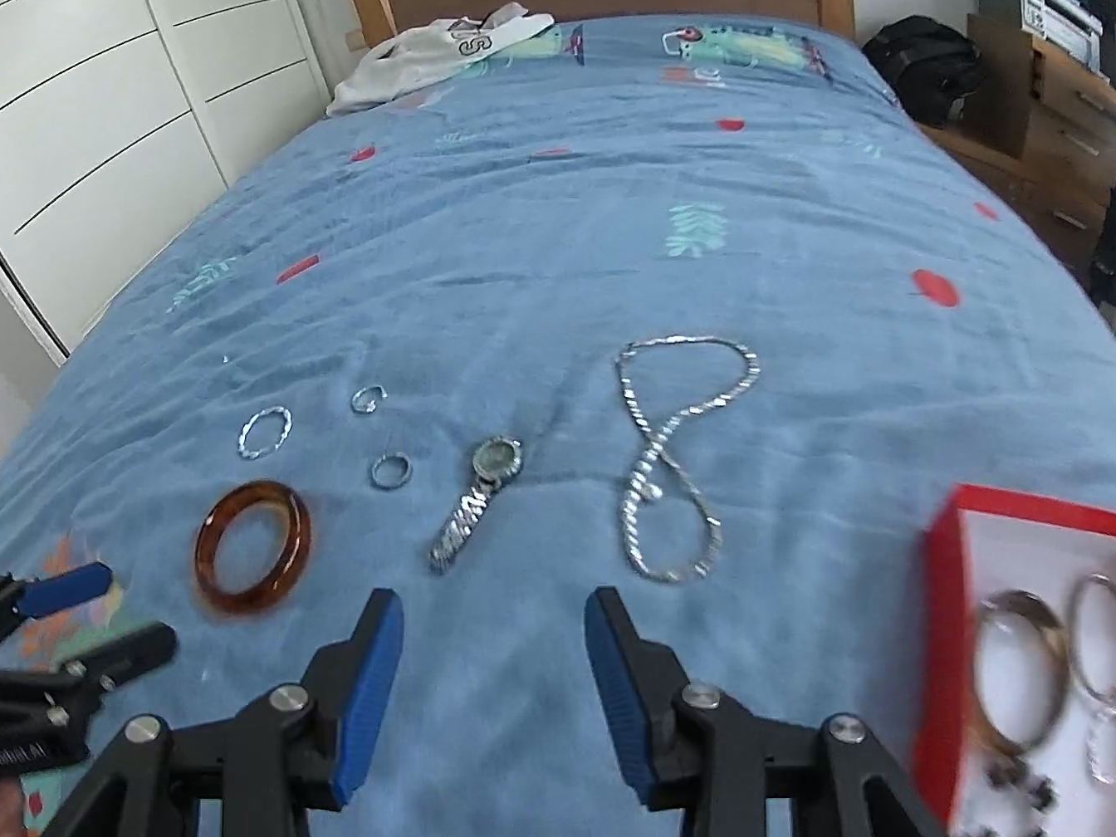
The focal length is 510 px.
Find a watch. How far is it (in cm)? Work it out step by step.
Location: (478, 502)
Endpoints: (430, 550), (514, 438)
Size in pixels = √((514 - 430)² + (550 - 438)²) = 140 px
True size ≈ 6.8 cm
Distance = focal length · true size / size in pixels = 510 · 6.8 / 140 = 24.8 cm
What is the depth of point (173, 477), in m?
0.297
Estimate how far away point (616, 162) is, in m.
0.447
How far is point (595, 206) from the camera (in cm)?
38.9
